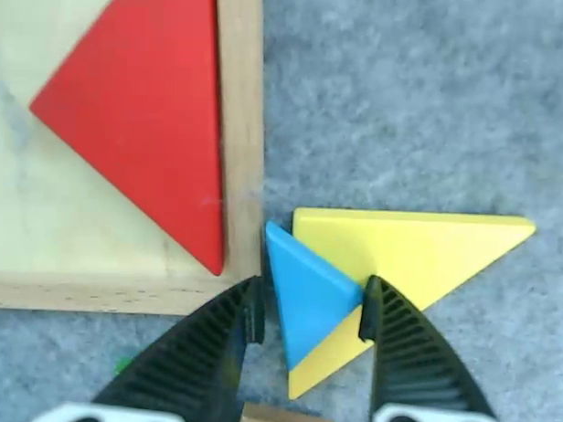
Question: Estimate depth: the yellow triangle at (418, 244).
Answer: 0.113 m.

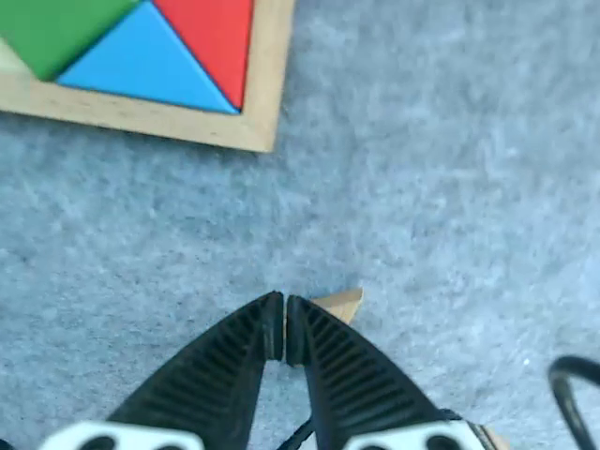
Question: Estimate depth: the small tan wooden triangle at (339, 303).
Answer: 0.146 m.

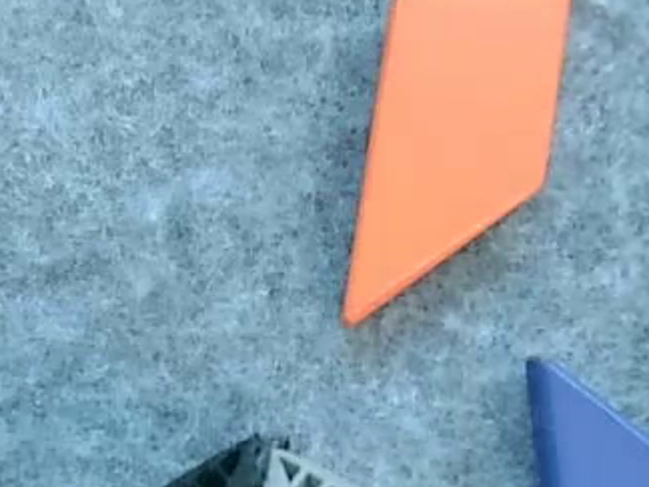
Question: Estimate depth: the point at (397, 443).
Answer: 0.129 m.

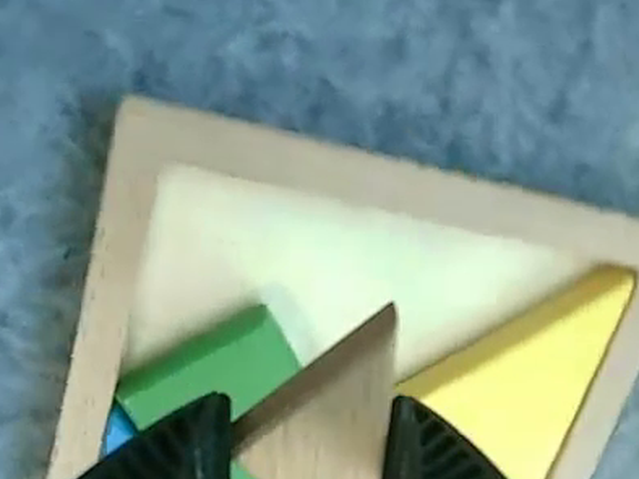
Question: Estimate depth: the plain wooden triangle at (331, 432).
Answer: 0.108 m.

